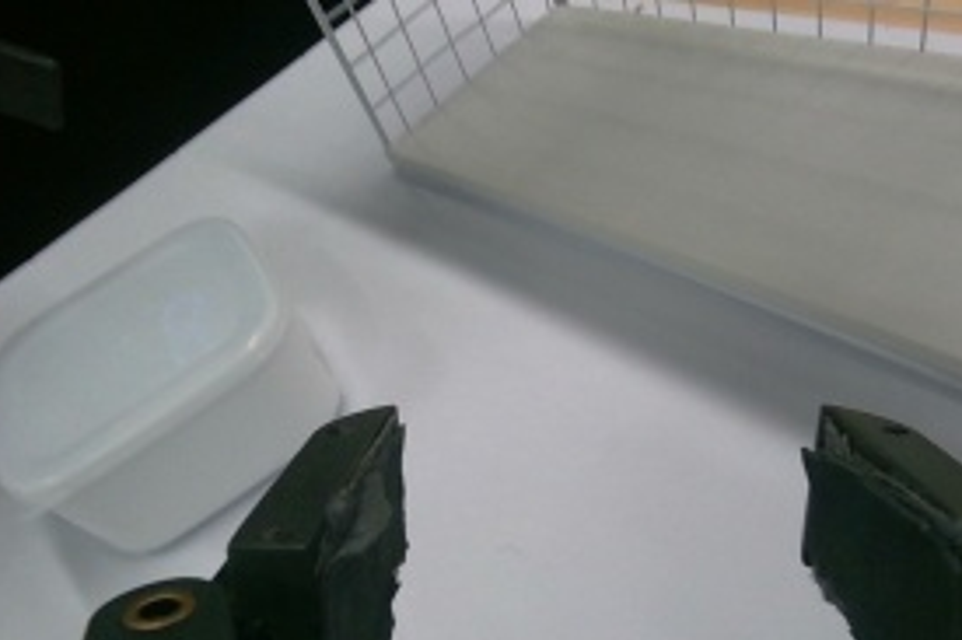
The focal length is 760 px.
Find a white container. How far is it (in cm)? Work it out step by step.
Position in the image: (162, 393)
Edges: (11, 492), (284, 310)
Apparent size = √((284 − 11)² + (492 − 310)²) = 328 px
Actual size ≈ 11.5 cm
Depth = focal length × actual size / apparent size = 760 × 11.5 / 328 = 26.6 cm
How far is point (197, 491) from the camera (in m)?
0.300
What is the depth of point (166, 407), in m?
0.271
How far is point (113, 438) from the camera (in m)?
0.269
